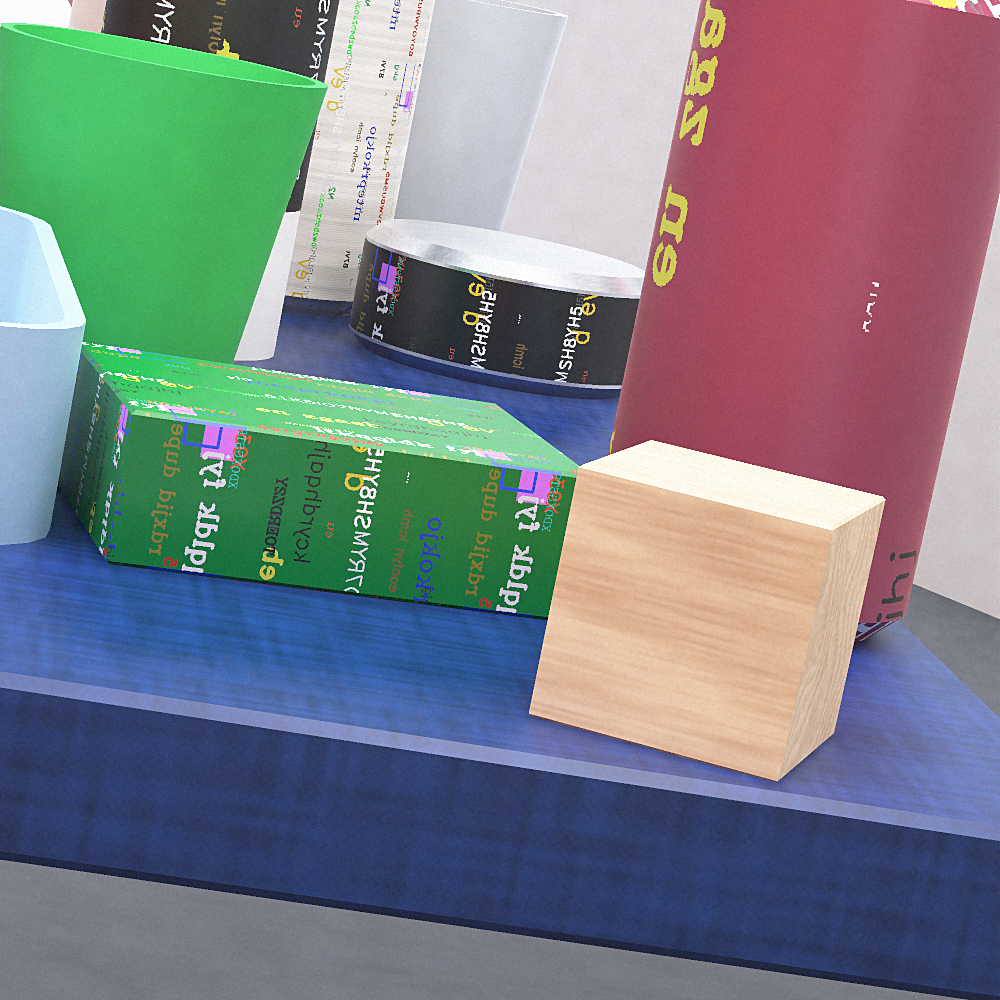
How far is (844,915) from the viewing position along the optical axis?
52.4 centimetres

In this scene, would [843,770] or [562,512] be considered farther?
[562,512]

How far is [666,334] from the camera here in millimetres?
634

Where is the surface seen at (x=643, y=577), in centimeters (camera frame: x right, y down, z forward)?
(2.3, 1.3, 52.7)

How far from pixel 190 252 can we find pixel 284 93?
0.141 ft

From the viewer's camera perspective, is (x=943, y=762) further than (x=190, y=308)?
No

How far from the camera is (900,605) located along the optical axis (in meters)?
0.647

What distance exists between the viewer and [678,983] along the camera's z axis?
2.556 m

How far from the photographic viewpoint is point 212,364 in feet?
2.128

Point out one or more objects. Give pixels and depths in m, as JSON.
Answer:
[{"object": "cup", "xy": [152, 178], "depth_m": 0.745}, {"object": "box", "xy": [314, 483], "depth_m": 0.592}]

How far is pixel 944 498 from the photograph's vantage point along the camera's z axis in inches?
174.11

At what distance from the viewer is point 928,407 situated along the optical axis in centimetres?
63.4

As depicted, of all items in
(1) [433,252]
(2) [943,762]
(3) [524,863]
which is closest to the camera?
(3) [524,863]

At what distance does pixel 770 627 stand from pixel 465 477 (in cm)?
9.6

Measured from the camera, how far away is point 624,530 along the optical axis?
527mm

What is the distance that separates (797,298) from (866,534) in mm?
84

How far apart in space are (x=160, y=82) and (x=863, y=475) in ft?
0.674

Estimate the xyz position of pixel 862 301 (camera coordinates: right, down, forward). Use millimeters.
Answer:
(69, -38, 618)
